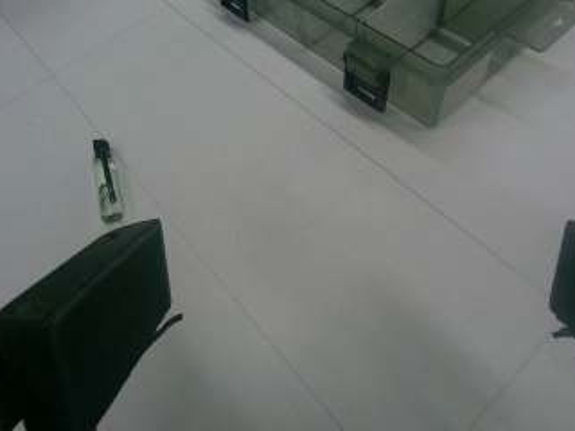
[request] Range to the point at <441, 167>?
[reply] 0.182 meters.
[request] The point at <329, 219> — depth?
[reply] 0.180 meters.
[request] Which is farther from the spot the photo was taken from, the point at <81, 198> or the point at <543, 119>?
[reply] The point at <81, 198>.
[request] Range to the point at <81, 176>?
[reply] 0.221 meters.
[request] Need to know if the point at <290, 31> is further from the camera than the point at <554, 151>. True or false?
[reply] True.
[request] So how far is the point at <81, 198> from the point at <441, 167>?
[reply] 0.184 meters.
